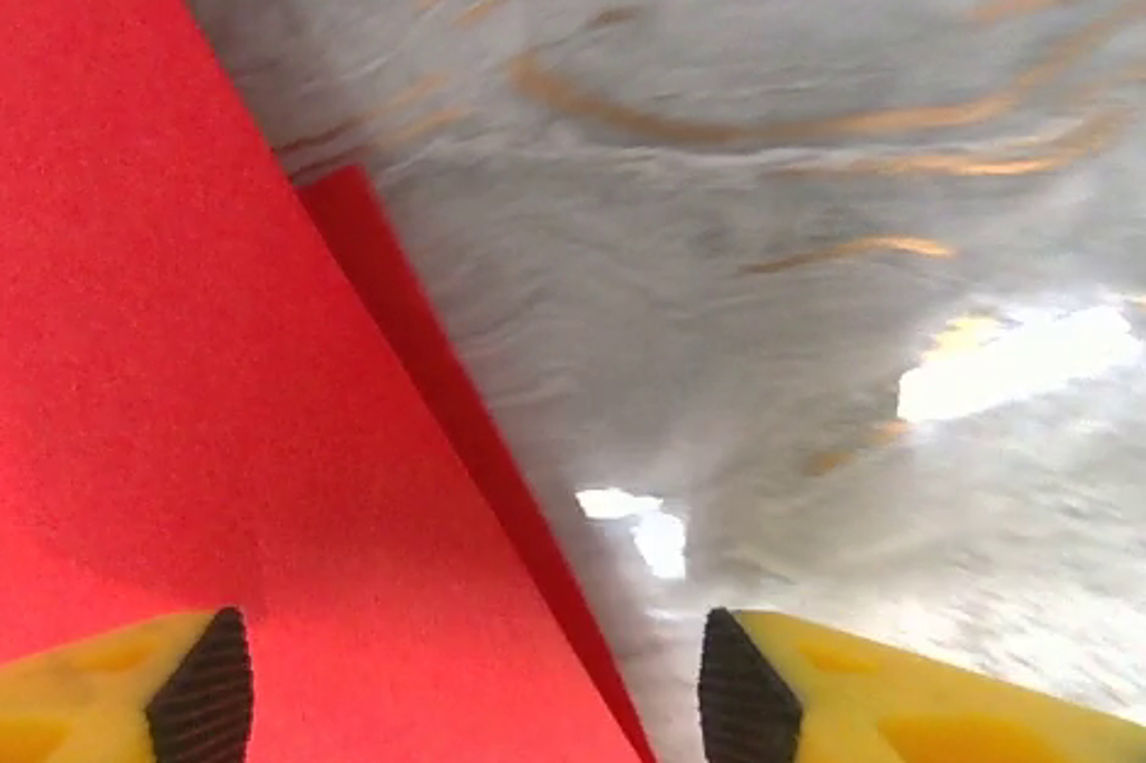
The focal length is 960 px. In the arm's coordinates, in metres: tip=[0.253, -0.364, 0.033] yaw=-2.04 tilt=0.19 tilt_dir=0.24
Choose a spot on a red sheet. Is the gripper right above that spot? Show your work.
Red sheet: at (28, 369)
Going straight down, the gripper lands at: (485, 602)
Offset right in the picture ≈ -0.048 m
Offset up in the picture ≈ 0.025 m
Picture right, in the arm's axes = (cos(yaw), sin(yaw)) = (cos(-2.04), sin(-2.04)) = (-0.452, -0.892)
Picture up, in the arm's axes = (-sin(yaw), cos(yaw)) = (0.892, -0.452)
Move = offset right × picture right + offset up × picture up = -0.048 × (-0.452, -0.892) + 0.025 × (0.892, -0.452) = (0.044, 0.032) m
Target = tip + move = (0.253, -0.364) + (0.044, 0.032) = (0.297, -0.332) m
Length of the move = √(0.044² + 0.032²) = 0.054 m
Lined up (within 0.02 m)? 0.054 ≥ 0.02, so no
